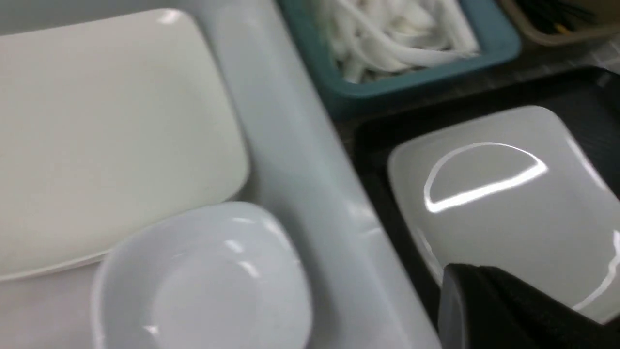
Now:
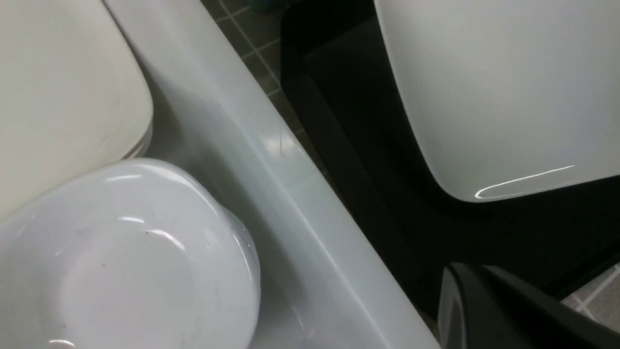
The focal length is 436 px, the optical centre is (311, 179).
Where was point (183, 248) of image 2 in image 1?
[255, 276]
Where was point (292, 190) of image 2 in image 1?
[359, 236]
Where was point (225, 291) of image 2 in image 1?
[285, 313]
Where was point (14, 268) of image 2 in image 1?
[135, 264]
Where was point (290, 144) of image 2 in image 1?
[361, 205]
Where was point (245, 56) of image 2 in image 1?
hidden
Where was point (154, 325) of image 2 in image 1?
[224, 332]
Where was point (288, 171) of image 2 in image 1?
[358, 223]
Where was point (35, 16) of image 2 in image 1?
[165, 92]
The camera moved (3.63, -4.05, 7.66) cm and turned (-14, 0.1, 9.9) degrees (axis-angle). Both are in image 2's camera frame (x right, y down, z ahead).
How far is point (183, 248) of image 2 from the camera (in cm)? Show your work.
In image 1: (255, 276)
Lens distortion: small
Corrected for the turn = (255, 276) rotated by (14, -0.1, -9.9) degrees = (264, 176)
Disparity in x = 264 − 183 = 81 px
Pixels from centre = 264 − 311 = -47 px
Depth = (focal length × move right − pixels from centre × move ahead) ÷ disparity = (436 × 3.63 − (-47) × 7.66) ÷ 81 = (1582.68 − (-360.02)) ÷ 81 = 1942.7 ÷ 81 = 24.0 cm
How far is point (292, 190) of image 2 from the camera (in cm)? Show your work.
In image 1: (359, 236)
Lens distortion: small
Corrected for the turn = (359, 236) rotated by (14, -0.1, -9.9) degrees = (358, 120)
Disparity in y = 120 − 190 = -70 px
Pixels from centre = 120 − 179 = -59 px
Depth = (focal length × move down − pixels from centre × move ahead) ÷ disparity = (436 × (-4.05) − (-59) × 7.66) ÷ (-70) = (-1765.8 − (-451.94)) ÷ (-70) = -1313.86 ÷ (-70) = 18.8 cm
